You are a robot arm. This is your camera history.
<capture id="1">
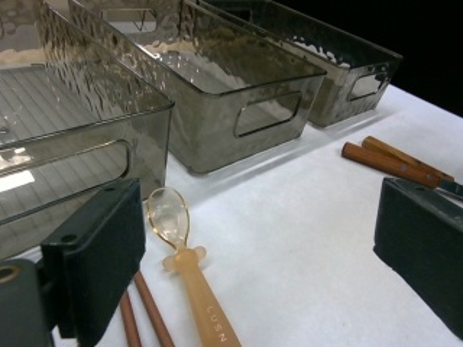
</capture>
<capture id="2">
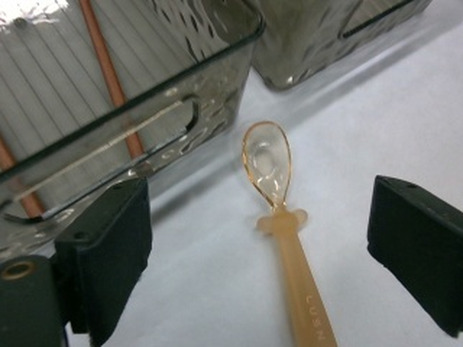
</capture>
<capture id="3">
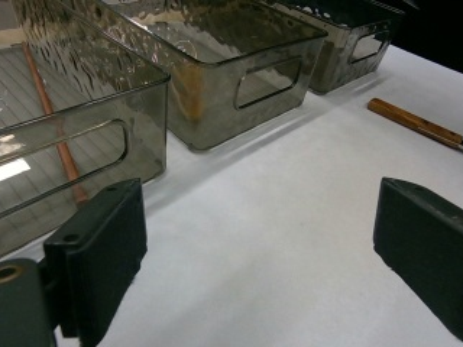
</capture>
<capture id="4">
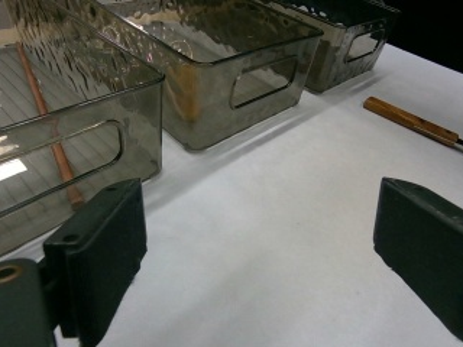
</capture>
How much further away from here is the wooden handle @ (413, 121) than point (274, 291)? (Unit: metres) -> 0.145 m
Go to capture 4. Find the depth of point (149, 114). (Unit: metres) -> 0.190 m
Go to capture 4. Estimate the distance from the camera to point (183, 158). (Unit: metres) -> 0.250 m
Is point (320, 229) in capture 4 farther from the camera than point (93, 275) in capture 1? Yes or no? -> yes
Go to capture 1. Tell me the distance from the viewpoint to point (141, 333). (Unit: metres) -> 0.164 m
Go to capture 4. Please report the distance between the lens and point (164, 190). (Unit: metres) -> 0.223 m
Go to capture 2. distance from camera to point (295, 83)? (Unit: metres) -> 0.196 m
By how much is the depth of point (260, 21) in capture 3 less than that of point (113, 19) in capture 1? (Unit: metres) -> 0.076 m
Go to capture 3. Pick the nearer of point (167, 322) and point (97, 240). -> point (97, 240)
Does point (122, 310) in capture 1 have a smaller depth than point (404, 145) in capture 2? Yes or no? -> yes
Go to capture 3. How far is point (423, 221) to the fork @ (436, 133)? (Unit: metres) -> 0.293 m
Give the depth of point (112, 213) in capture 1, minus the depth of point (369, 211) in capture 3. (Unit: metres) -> -0.160 m
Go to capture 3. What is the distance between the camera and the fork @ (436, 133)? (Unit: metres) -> 0.316 m
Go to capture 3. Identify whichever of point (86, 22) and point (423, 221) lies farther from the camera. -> point (86, 22)
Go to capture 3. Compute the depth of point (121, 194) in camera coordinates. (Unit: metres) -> 0.085 m
